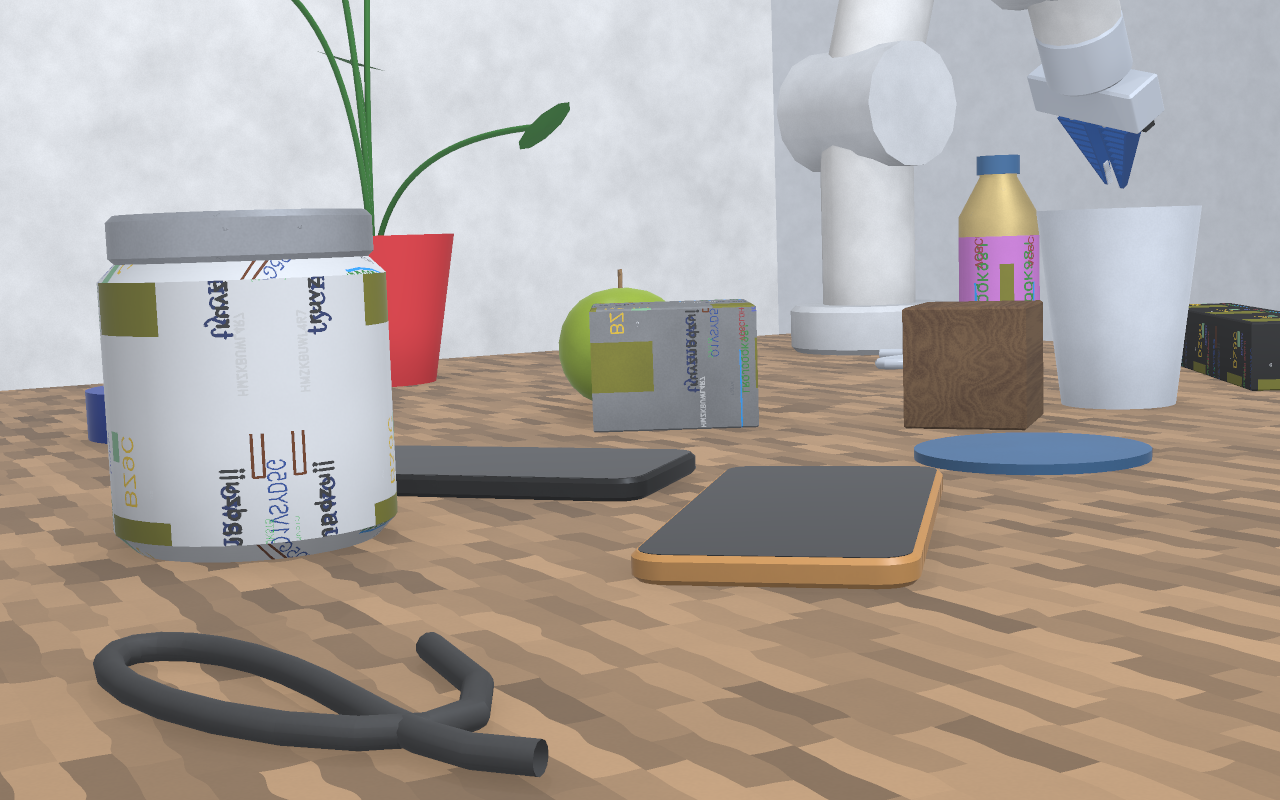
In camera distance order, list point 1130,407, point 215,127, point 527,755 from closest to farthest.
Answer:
1. point 527,755
2. point 1130,407
3. point 215,127

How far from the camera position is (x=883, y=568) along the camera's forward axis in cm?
40.2

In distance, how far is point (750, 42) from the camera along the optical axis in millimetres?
1516

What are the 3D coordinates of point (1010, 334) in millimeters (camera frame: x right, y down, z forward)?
(164, -29, 699)

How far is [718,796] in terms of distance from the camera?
260mm

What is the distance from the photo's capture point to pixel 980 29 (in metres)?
4.349

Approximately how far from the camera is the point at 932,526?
472 mm

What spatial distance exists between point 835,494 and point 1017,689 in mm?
190

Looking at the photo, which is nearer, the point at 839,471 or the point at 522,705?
the point at 522,705

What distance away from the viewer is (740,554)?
413 millimetres

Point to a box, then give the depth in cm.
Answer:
(1234,344), 85.6 cm

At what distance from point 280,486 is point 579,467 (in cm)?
14.3

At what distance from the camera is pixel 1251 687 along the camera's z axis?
310 mm

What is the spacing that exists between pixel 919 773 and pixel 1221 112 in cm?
469.4

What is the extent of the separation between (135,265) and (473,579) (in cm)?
14.0

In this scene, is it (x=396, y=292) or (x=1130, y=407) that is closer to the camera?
(x=1130, y=407)

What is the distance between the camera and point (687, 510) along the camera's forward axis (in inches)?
18.96

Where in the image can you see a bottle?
(998, 236)

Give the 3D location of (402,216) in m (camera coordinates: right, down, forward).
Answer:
(-0.204, -0.158, 1.355)
